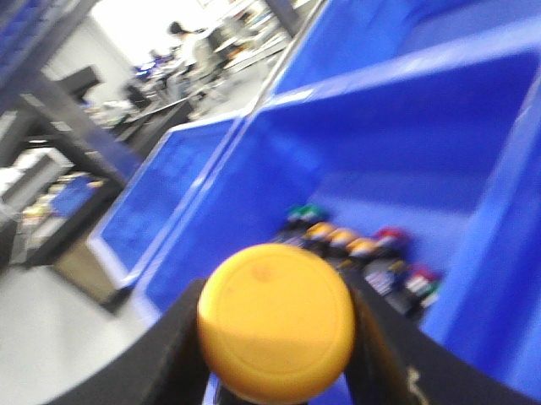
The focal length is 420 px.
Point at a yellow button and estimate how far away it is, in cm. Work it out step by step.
Pixel: (276, 320)
Opposite edges: (198, 324), (354, 324)
Span in pixels = 354 - 198 = 156 px
True span ≈ 3.5 cm
Depth = focal length · true span / span in pixels = 420 · 3.5 / 156 = 9.4 cm
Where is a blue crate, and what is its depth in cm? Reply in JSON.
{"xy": [421, 141], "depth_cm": 45.3}
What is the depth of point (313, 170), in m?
0.669
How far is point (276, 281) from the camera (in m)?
0.103
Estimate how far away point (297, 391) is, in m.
0.091
